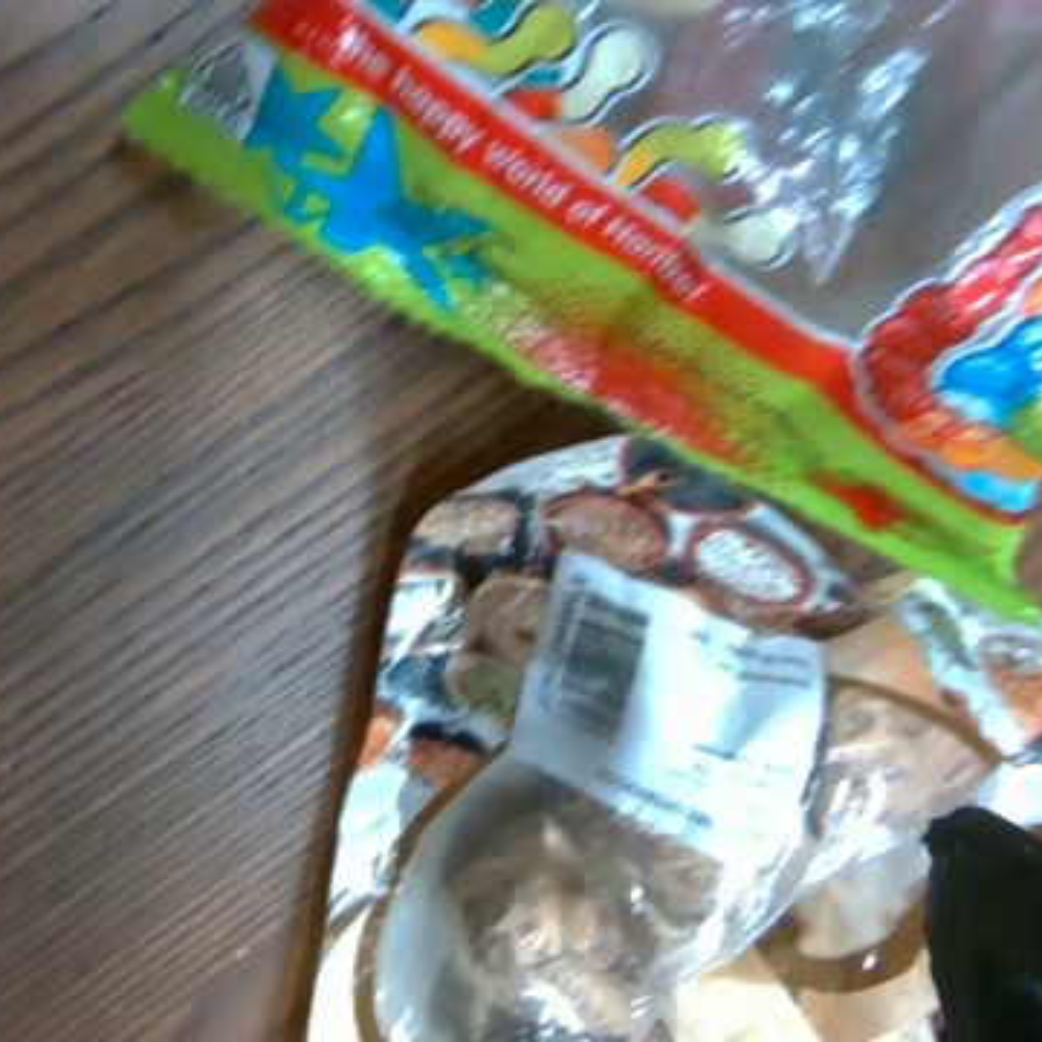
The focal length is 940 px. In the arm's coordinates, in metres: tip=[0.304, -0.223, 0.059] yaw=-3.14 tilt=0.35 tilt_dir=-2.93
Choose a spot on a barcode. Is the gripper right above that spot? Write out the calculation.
Barcode: pixel (606, 641)
Spot straight below the gripper: (280, 574)
Offset right in the image ~ 0.048 m
Offset up in the image ~ -0.008 m
Image right, in the arm's axes = (cos(yaw), sin(yaw)) = (cos(-3.14), sin(-3.14)) = (-1.000, -0.002)
Image up, in the arm's axes = (-sin(yaw), cos(yaw)) = (0.002, -1.000)
Move = offset right * image right + offset up * image up = 0.048 * (-1.000, -0.002) + (-0.008) * (0.002, -1.000) = (-0.048, 0.008) m
Goal = tip + move = (0.304, -0.223) + (-0.048, 0.008) = (0.256, -0.215) m
Distance to move = sqrt((-0.048)**2 + 0.008**2) = 0.049 m
Lined up (within 0.02 m)? 0.049 >= 0.02, so no
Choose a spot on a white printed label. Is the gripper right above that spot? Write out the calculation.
White printed label: pixel (675, 699)
Spot straight below the gripper: (280, 574)
Offset right in the image ~ 0.057 m
Offset up in the image ~ -0.016 m
Image right, in the arm's axes = (cos(yaw), sin(yaw)) = (cos(-3.14), sin(-3.14)) = (-1.000, -0.002)
Image up, in the arm's axes = (-sin(yaw), cos(yaw)) = (0.002, -1.000)
Move = offset right * image right + offset up * image up = 0.057 * (-1.000, -0.002) + (-0.016) * (0.002, -1.000) = (-0.057, 0.016) m
Goal = tip + move = (0.304, -0.223) + (-0.057, 0.016) = (0.247, -0.207) m
Distance to move = sqrt((-0.057)**2 + 0.016**2) = 0.059 m
Lined up (within 0.02 m)? 0.059 >= 0.02, so no
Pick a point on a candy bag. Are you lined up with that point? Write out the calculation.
Candy bag: pixel (823, 227)
Spot straight below the gripper: (280, 574)
Offset right in the image ~ 0.054 m
Offset up in the image ~ 0.059 m
Image right, in the arm's axes = (cos(yaw), sin(yaw)) = (cos(-3.14), sin(-3.14)) = (-1.000, -0.002)
Image up, in the arm's axes = (-sin(yaw), cos(yaw)) = (0.002, -1.000)
Move = offset right * image right + offset up * image up = 0.054 * (-1.000, -0.002) + 0.059 * (0.002, -1.000) = (-0.054, -0.059) m
Goal = tip + move = (0.304, -0.223) + (-0.054, -0.059) = (0.250, -0.282) m
Distance to move = sqrt((-0.054)**2 + (-0.059)**2) = 0.080 m
Lined up (within 0.02 m)? 0.080 >= 0.02, so no
